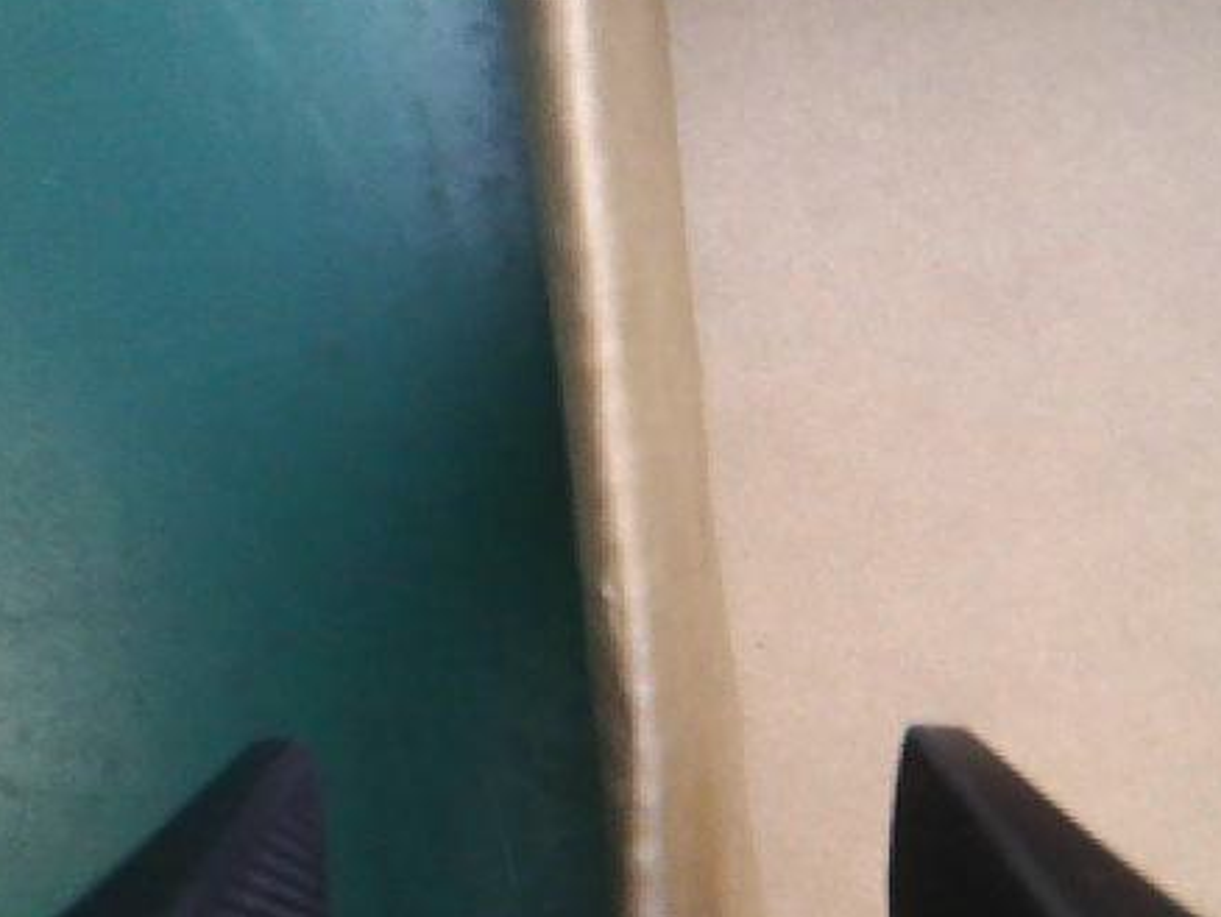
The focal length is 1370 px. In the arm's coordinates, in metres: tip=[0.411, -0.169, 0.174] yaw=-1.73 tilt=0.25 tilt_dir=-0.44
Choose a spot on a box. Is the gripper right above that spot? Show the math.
Box: at (1030, 263)
Going straight down, the gripper lands at: (617, 833)
Offset right in the image: about 0.071 m
Offset up in the image: about 0.050 m
Image right, in the arm's axes = (cos(yaw), sin(yaw)) = (cos(-1.73), sin(-1.73)) = (-0.159, -0.987)
Image up, in the arm's axes = (-sin(yaw), cos(yaw)) = (0.987, -0.159)
Move = offset right * image right + offset up * image up = 0.071 * (-0.159, -0.987) + 0.050 * (0.987, -0.159) = (0.038, -0.078) m
Goal = tip + move = (0.411, -0.169) + (0.038, -0.078) = (0.449, -0.247) m
Length of the move = sqrt(0.038^2 + (-0.078)^2) = 0.087 m
Lined up (within 0.02 m)? 0.087 >= 0.02, so no
